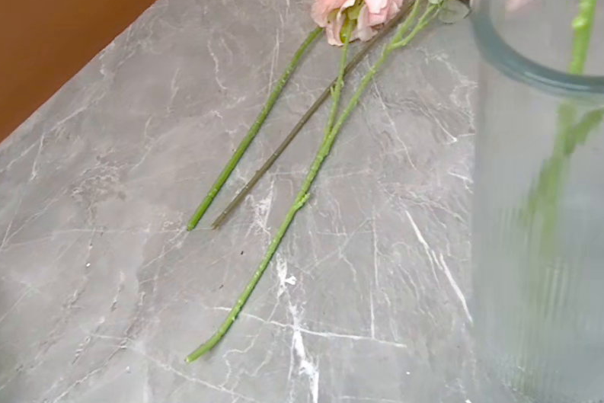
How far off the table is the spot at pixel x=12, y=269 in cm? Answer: Around 0.0 cm
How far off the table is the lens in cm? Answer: Around 29.5 cm
